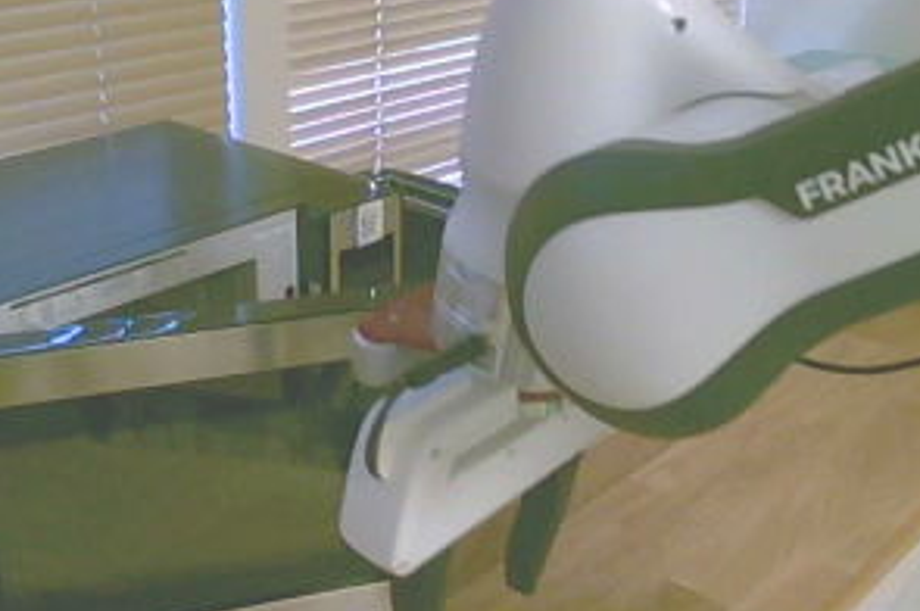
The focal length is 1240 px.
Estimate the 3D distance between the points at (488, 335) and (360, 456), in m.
0.075
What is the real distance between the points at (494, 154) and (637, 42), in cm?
7.0
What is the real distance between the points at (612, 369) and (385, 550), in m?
0.173
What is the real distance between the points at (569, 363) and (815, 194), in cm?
9.3
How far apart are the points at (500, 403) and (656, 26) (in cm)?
17.2
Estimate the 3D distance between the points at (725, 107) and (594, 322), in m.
0.115
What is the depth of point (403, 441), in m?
0.511
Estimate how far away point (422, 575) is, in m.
0.578
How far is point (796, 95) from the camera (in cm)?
45.3
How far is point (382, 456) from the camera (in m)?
0.511
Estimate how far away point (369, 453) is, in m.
0.512
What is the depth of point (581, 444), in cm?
62.2
